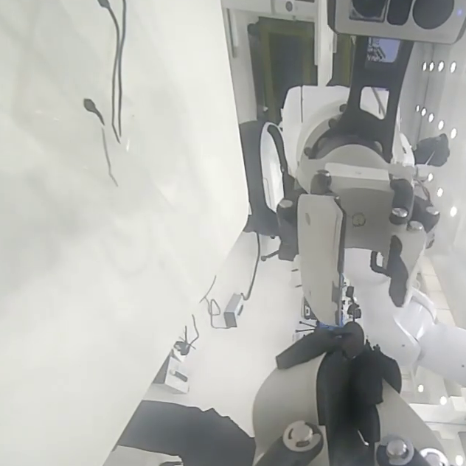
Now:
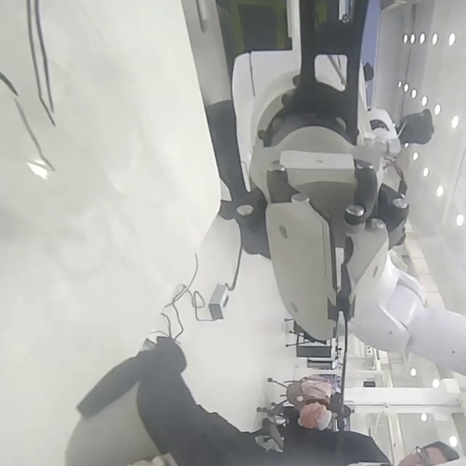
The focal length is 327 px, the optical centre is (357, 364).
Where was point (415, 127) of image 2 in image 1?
[432, 150]
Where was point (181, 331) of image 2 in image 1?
[196, 337]
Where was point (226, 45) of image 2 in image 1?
[255, 70]
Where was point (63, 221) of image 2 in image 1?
[119, 228]
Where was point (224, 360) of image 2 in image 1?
[235, 367]
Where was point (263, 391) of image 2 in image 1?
hidden
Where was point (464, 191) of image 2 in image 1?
out of view
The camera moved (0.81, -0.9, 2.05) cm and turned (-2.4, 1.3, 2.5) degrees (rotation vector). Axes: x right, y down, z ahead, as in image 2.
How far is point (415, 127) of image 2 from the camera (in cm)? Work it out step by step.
Match in image 1: (432, 150)
Lens distortion: small
Without the rotation = (432, 150) rotated by (2.4, -1.3, -2.5) degrees = (416, 128)
Parallax in x = 416 - 415 = 1 px, too small to triangulate
Depth by eye ≈ 217.7 cm
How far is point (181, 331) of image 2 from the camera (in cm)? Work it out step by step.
Match in image 1: (196, 337)
Lens distortion: small
Without the rotation = (196, 337) rotated by (2.4, -1.3, -2.5) degrees = (185, 330)
Parallax in x = 185 - 181 = 4 px, too small to triangulate
Depth by eye ≈ 189.2 cm
